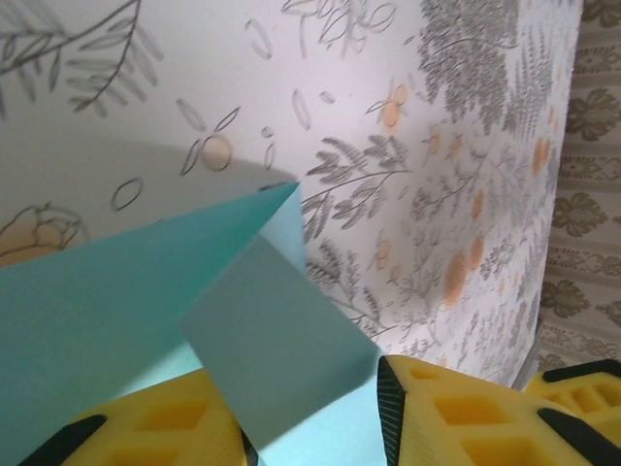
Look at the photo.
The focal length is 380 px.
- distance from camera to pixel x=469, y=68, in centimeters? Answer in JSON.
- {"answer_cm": 21.7}
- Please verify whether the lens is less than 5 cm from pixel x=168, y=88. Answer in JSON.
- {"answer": false}
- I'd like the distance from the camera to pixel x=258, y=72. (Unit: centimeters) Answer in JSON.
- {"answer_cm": 10.5}
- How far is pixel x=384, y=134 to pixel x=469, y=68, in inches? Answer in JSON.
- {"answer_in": 3.9}
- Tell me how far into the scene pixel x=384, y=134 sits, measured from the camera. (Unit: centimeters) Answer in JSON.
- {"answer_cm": 16.0}
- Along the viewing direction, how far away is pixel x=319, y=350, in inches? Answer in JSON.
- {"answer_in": 3.2}
